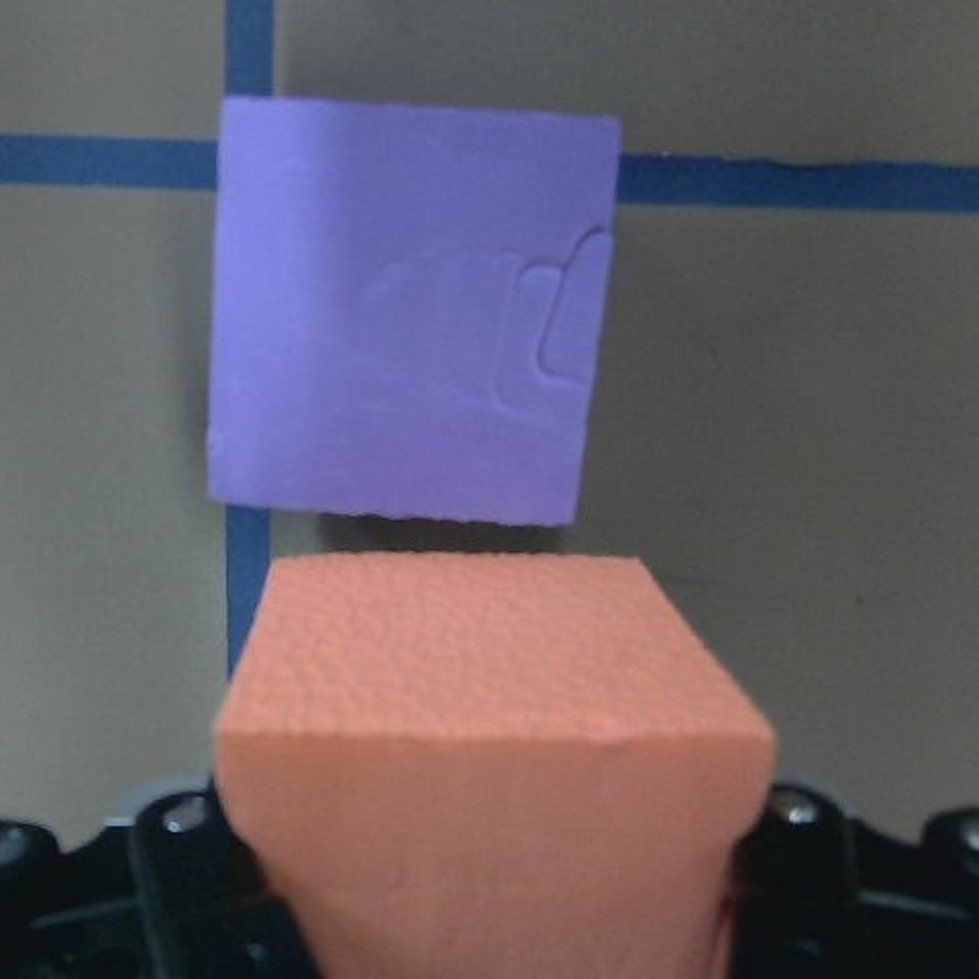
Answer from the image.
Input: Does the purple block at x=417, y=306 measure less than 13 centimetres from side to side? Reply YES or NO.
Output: YES.
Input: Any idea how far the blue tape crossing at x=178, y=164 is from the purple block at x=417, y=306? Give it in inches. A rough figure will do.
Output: The distance is about 3 inches.
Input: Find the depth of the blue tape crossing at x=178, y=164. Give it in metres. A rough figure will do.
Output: It's about 0.20 metres away.
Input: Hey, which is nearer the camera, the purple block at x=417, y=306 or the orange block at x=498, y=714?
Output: the orange block
